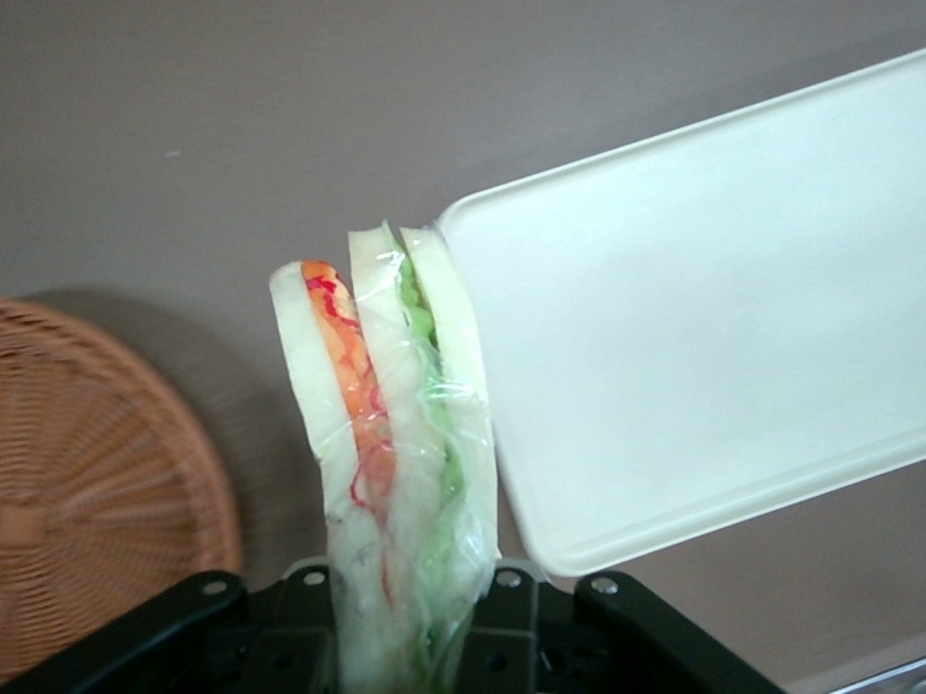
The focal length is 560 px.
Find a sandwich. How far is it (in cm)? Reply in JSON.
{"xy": [388, 461], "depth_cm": 12.9}
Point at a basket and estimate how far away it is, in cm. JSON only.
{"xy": [103, 477], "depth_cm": 35.2}
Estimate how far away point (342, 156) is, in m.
0.356
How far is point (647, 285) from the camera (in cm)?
37.2
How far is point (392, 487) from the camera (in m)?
0.126
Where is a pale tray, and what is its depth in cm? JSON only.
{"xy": [693, 318], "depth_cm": 37.6}
